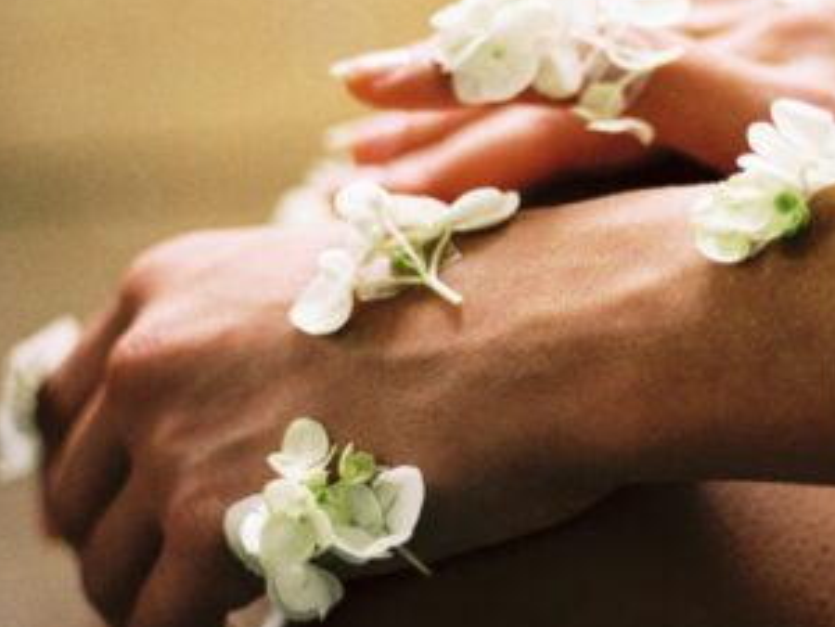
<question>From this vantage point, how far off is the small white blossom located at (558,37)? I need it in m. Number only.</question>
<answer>0.636</answer>
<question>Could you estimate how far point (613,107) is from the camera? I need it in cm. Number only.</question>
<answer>63.9</answer>
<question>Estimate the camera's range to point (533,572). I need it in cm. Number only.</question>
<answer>60.6</answer>
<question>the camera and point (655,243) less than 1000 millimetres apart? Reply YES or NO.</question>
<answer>YES</answer>
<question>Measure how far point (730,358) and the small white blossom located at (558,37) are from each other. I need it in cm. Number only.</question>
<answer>10.0</answer>
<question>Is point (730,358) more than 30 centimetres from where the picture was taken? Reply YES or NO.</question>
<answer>YES</answer>
